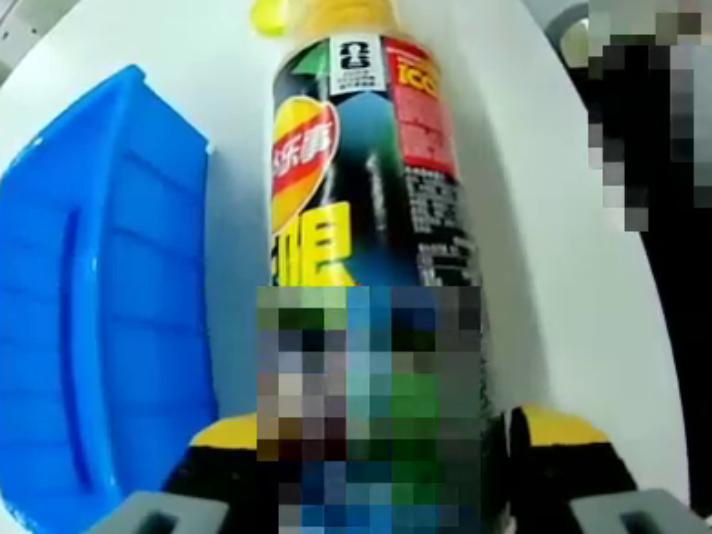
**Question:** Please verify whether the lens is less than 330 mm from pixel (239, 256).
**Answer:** Yes.

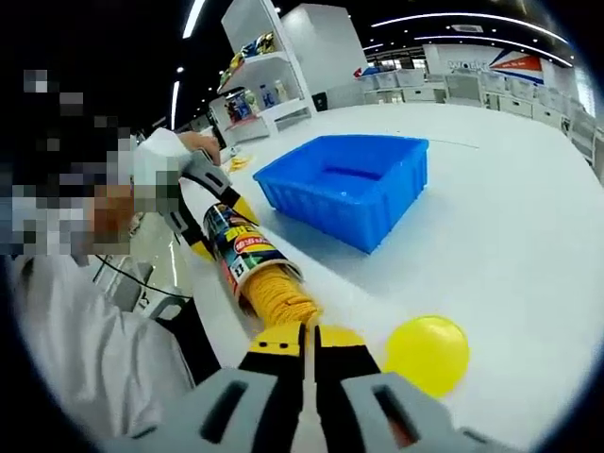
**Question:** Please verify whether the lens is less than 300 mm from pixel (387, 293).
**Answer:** Yes.

